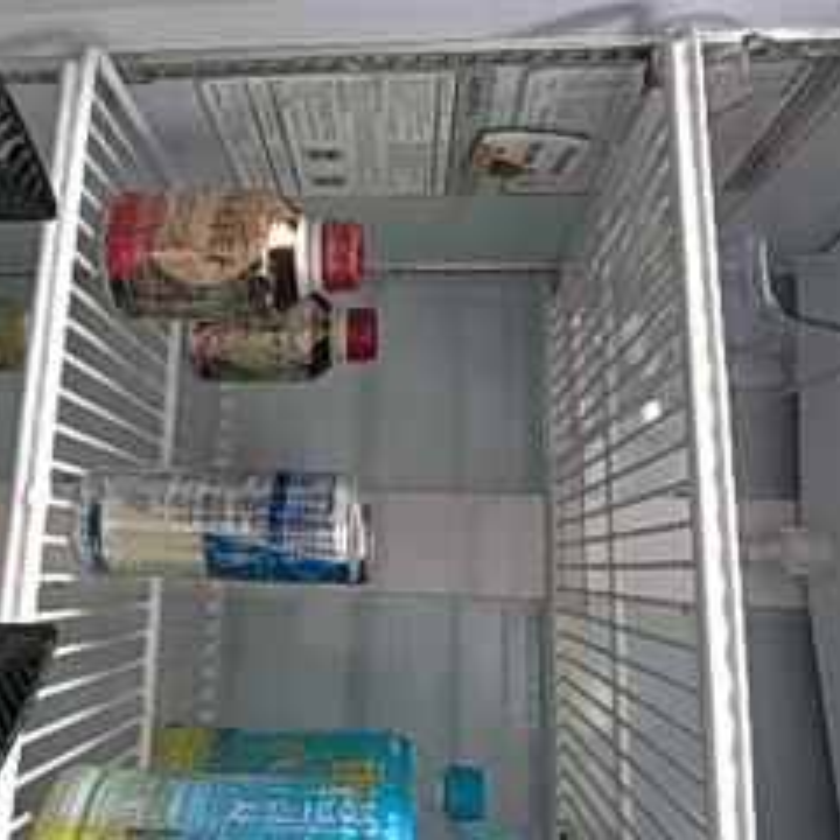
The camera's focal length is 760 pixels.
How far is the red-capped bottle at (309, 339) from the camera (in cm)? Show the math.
Real size: about 12.3 cm
Endpoints: (194, 339), (376, 339)
Size in the image = 376 - 194 = 182 px
Depth = focal length * real size / size in the image = 760 * 12.3 / 182 = 51.4 cm
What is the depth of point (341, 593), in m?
0.648
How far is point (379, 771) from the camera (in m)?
0.465
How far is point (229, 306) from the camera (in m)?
0.383
